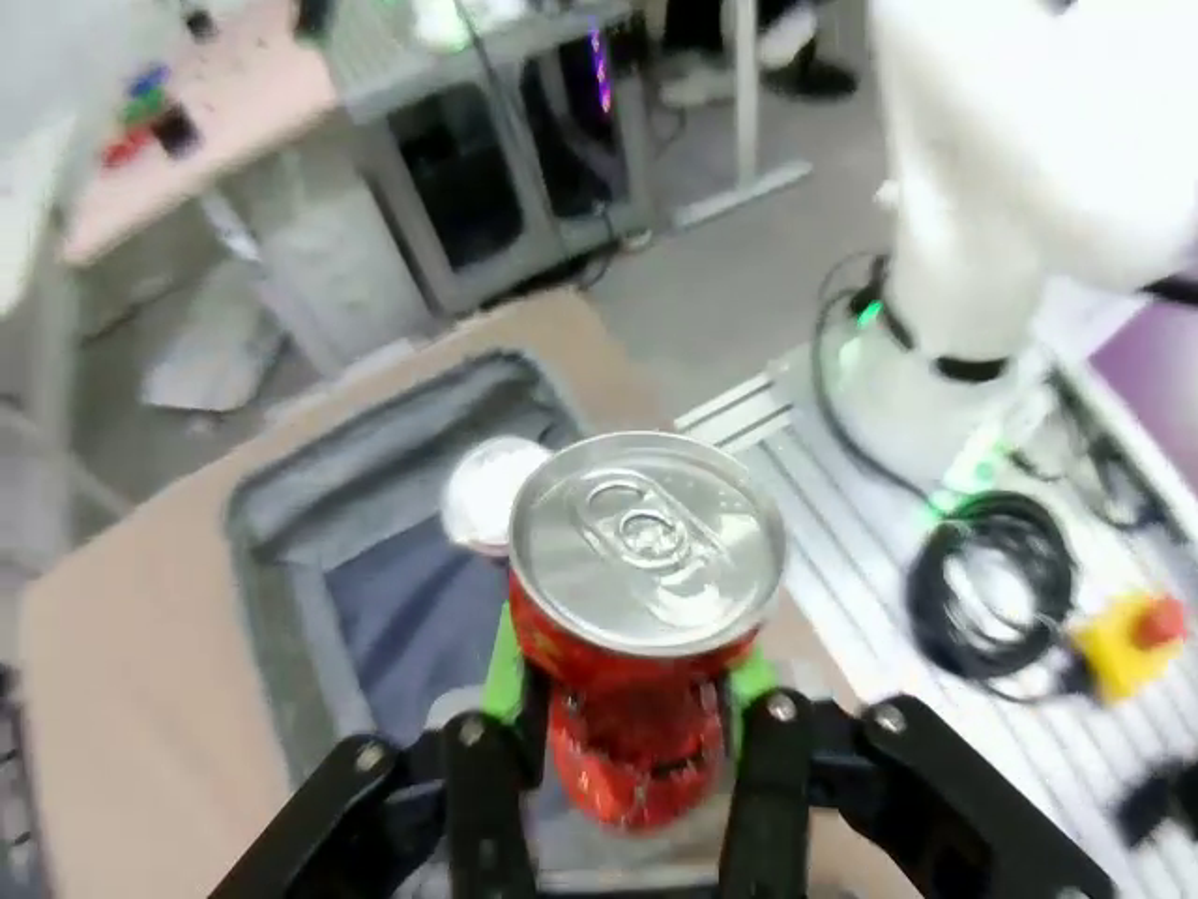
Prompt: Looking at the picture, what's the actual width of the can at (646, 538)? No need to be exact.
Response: ~5 cm.

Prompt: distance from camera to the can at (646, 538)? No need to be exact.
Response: ~12 cm.

